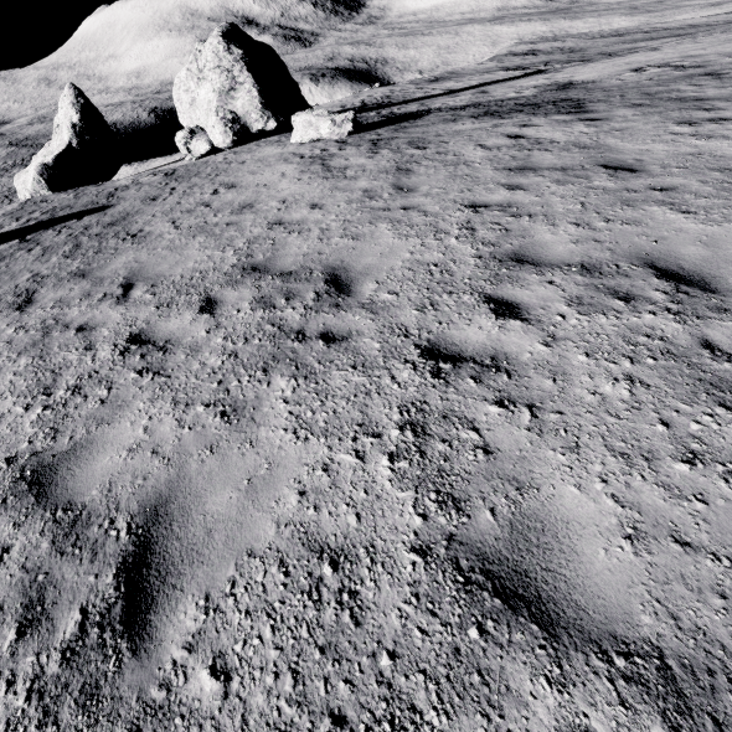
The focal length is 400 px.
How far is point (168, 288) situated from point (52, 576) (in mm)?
4758

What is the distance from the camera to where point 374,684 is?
217 cm

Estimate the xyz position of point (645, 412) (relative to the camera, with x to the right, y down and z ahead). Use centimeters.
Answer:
(221, 36, 312)

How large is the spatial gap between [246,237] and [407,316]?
4.80 m

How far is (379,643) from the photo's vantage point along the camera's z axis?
2.31 meters

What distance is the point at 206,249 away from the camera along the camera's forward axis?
7.83 m

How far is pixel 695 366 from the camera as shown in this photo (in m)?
3.37

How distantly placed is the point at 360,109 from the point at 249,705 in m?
36.4

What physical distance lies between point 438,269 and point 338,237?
239cm

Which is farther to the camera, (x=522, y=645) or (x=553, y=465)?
(x=553, y=465)

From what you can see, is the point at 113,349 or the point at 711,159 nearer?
the point at 113,349

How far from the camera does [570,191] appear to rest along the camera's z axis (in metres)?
6.69

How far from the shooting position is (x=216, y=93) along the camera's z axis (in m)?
21.8

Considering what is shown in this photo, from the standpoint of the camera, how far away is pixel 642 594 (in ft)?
7.35

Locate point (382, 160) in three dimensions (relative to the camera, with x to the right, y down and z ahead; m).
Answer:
(0.48, -5.79, 11.02)

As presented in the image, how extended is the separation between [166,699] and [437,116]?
1964cm

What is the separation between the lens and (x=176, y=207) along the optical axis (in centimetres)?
1122

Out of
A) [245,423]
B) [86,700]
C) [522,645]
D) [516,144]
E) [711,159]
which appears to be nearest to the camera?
[522,645]

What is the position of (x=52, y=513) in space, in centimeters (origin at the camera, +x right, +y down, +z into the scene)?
(-265, 124, 343)

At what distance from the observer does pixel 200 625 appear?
8.38ft

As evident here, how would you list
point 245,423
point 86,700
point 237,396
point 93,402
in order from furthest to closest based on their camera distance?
point 93,402 > point 237,396 > point 245,423 > point 86,700

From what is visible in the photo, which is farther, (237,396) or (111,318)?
(111,318)

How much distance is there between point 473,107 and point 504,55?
2419 inches
